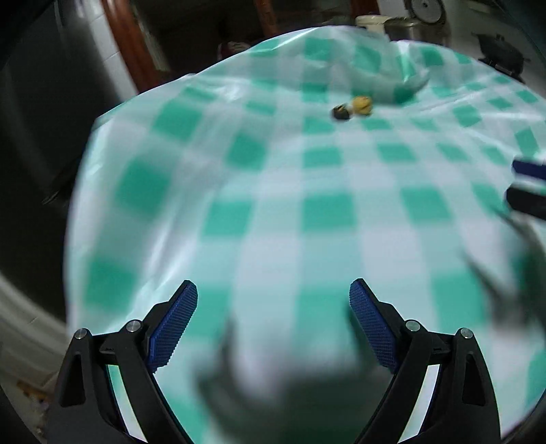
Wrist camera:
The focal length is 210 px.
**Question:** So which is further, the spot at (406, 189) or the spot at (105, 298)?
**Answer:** the spot at (406, 189)

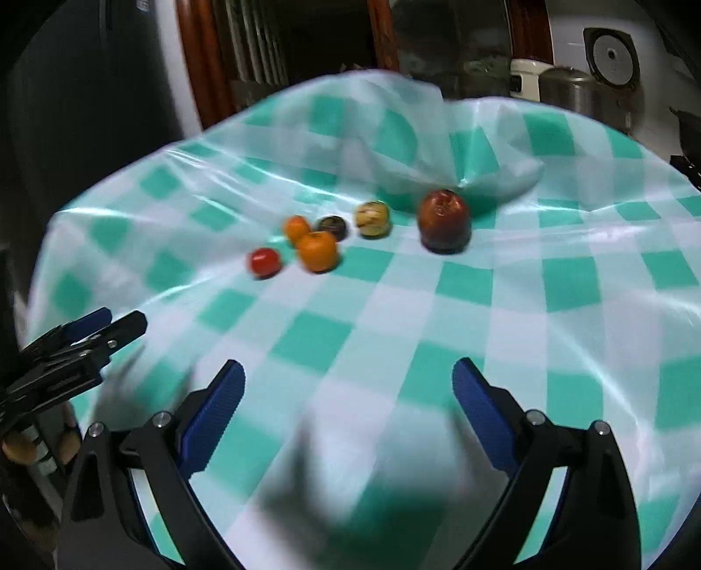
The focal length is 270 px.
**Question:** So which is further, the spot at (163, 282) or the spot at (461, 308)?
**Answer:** the spot at (163, 282)

